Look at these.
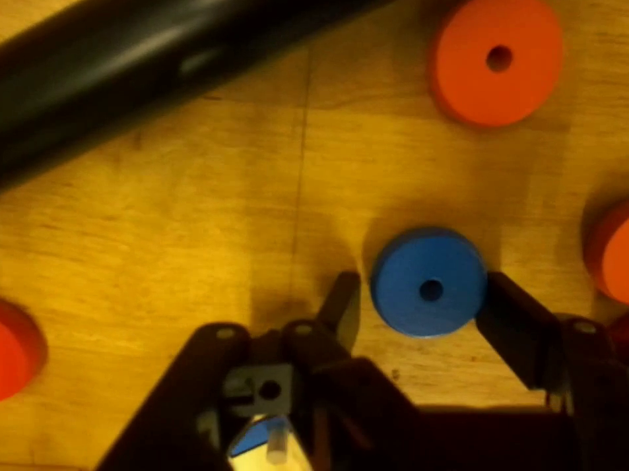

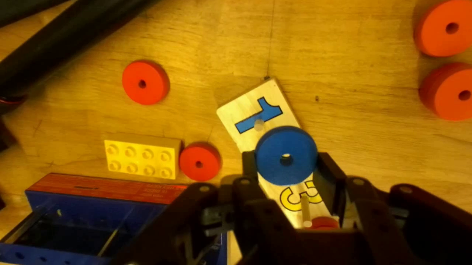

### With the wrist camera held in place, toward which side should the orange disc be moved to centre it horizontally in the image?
Right.

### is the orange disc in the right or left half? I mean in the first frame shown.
Right.

